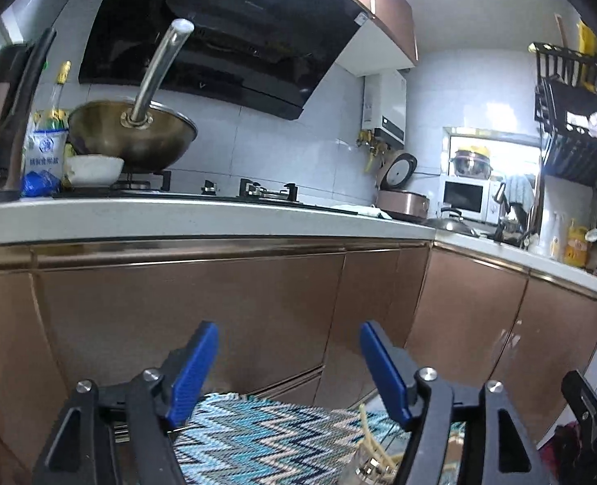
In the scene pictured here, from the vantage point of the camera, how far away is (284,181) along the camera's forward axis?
3.588ft

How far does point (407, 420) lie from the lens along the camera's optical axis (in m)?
0.062

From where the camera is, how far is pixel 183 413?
0.066m

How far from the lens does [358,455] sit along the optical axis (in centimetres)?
20.0

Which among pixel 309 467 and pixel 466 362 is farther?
pixel 466 362

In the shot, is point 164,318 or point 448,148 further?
point 448,148

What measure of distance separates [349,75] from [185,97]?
975 mm

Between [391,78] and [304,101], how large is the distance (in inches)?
30.51

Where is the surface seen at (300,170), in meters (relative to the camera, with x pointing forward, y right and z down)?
(1.138, 0.011, -0.334)

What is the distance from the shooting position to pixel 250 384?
1.454 ft

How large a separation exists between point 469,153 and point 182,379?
165.8 centimetres

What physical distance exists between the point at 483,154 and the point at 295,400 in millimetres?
1589

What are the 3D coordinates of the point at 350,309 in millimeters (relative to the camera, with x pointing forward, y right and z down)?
(612, 131, 167)

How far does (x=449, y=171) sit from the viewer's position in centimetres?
134.3

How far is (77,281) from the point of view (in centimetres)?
21.6

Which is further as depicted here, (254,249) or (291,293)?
(291,293)

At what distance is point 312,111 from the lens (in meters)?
1.116
